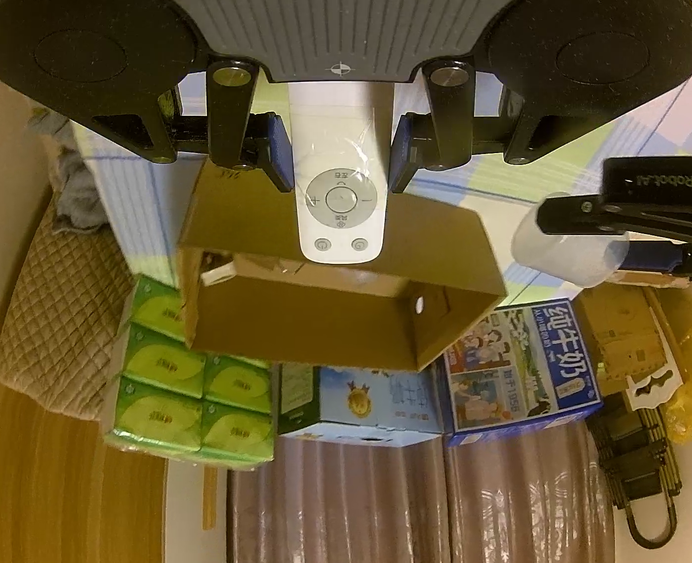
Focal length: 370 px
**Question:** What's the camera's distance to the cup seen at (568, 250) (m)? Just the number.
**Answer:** 0.166

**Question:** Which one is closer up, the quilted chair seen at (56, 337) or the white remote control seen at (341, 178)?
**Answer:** white remote control

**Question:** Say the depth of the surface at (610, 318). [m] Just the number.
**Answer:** 1.064

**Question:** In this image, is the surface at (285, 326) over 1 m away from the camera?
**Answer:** no

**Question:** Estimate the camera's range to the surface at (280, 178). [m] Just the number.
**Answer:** 0.117

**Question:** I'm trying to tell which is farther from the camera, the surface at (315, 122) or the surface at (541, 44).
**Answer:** surface at (315, 122)

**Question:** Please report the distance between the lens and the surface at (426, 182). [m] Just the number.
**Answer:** 0.404

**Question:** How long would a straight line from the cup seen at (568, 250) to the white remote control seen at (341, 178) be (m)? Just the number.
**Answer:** 0.123

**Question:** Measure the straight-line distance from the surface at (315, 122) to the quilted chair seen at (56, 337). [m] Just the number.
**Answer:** 0.754

